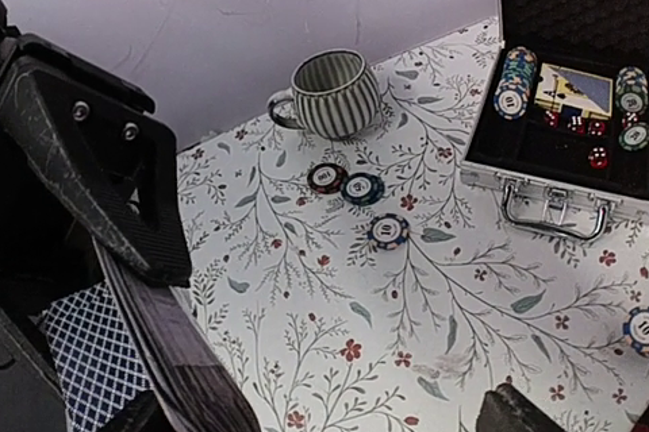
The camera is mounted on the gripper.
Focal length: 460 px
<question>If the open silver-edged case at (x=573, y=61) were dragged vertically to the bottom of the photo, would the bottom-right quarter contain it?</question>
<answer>yes</answer>
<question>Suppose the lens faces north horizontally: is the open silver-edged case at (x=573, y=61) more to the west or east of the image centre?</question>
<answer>east</answer>
